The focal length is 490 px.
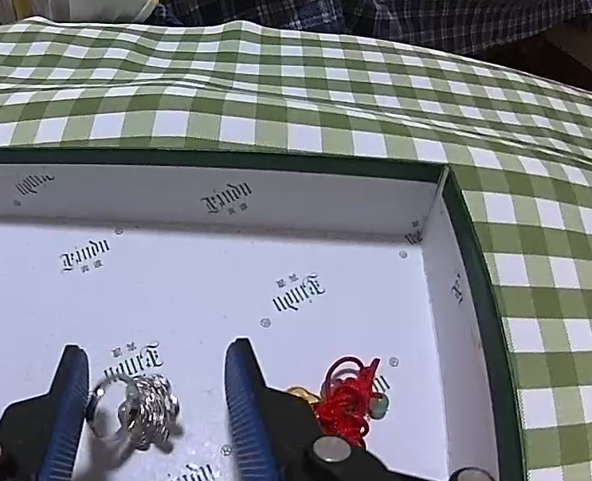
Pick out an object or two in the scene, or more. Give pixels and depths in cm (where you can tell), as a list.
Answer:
- silver ring (137, 405)
- white-lined jewelry tray (91, 194): 16.5 cm

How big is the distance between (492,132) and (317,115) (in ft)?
0.399

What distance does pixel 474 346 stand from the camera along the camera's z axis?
0.134 metres

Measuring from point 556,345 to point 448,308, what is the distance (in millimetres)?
56

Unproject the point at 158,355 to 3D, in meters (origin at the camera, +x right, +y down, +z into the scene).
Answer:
(-0.042, 0.036, 0.144)

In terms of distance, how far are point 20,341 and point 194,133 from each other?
10.8 centimetres

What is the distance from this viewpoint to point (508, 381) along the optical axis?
0.377 ft

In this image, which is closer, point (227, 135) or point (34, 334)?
point (34, 334)

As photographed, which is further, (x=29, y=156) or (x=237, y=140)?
(x=237, y=140)

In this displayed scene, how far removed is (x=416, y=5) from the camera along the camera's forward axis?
1.821 feet

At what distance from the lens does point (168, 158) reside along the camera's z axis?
0.158 meters

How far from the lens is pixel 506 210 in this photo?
0.659 feet

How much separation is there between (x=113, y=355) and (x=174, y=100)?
12.0 cm

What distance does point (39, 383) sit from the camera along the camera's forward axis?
5.17 inches

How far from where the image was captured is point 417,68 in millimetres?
320

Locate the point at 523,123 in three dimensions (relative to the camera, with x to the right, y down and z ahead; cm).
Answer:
(15.5, -7.3, 29.1)

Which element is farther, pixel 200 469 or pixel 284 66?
pixel 284 66

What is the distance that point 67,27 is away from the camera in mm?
303
